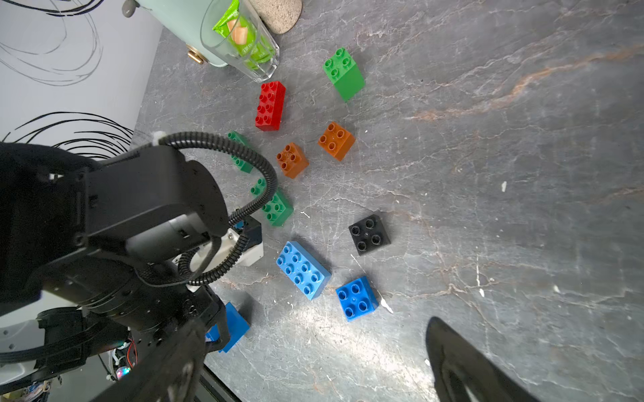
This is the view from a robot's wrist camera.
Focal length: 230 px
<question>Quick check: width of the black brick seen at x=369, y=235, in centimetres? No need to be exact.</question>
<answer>My estimate is 4 centimetres.</answer>
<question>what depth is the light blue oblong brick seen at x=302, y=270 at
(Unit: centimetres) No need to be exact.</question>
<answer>I'd say 26 centimetres.</answer>
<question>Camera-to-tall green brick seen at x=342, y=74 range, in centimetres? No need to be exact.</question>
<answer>26 centimetres, roughly.</answer>
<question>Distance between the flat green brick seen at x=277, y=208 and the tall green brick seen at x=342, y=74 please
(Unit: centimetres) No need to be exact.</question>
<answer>17 centimetres</answer>
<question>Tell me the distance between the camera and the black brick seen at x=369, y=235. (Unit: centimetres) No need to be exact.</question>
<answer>It's roughly 23 centimetres from the lens.</answer>
